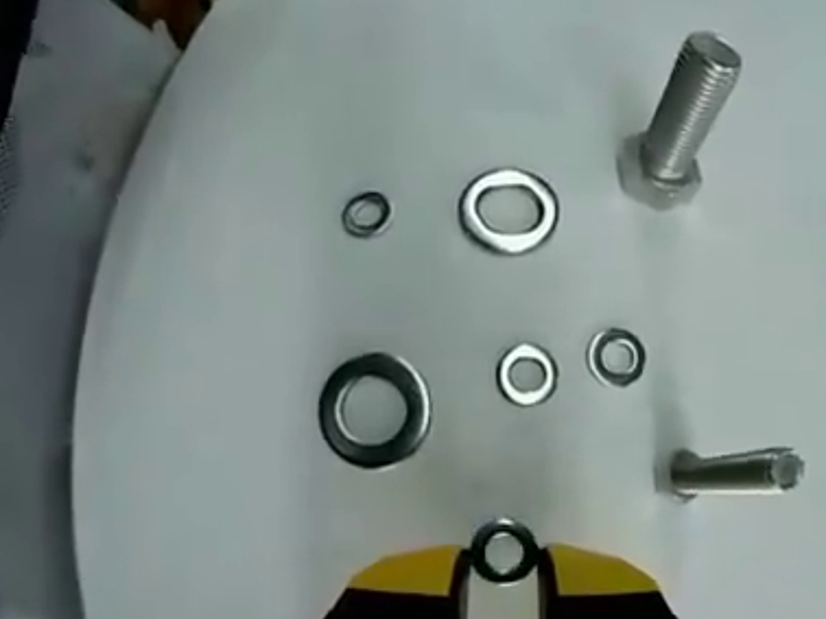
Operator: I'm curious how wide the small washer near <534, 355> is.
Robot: 18 millimetres
